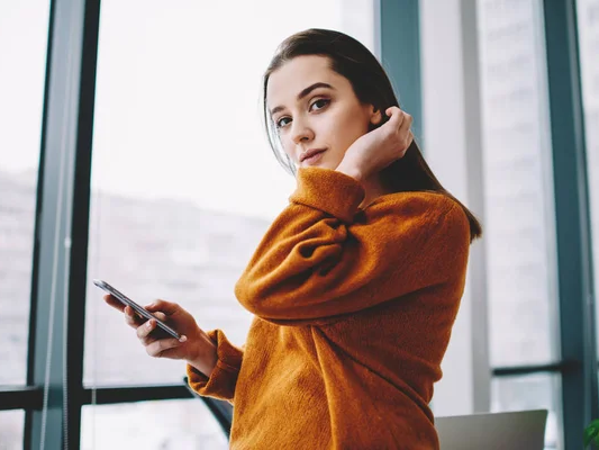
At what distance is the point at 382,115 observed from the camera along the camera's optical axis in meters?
1.00

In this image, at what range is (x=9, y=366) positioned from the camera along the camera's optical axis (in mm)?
1433

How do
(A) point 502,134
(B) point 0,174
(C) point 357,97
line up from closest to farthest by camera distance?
(C) point 357,97
(B) point 0,174
(A) point 502,134

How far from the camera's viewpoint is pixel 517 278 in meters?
2.73

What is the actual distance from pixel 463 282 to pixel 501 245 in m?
1.90

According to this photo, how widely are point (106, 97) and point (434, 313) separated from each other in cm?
111

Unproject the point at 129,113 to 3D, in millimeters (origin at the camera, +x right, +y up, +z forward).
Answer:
(-455, 300, 1599)

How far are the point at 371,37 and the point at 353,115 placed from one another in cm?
142

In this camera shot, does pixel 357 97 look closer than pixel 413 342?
No

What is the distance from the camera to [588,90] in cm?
310

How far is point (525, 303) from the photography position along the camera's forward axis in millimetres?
2759

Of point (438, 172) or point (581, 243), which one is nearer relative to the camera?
point (438, 172)

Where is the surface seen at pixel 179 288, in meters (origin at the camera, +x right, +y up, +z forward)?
(-0.34, -0.18, 1.67)

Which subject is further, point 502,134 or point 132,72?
point 502,134

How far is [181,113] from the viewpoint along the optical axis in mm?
1692

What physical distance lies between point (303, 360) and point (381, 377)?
0.11 m

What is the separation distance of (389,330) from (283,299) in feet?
0.49

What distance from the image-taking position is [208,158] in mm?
1729

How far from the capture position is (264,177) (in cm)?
182

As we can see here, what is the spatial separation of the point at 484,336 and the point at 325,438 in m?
1.47

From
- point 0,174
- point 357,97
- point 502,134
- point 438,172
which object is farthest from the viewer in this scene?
point 502,134

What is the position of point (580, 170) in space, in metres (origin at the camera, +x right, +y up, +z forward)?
(1.40, 0.27, 2.96)

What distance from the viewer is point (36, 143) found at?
153 cm
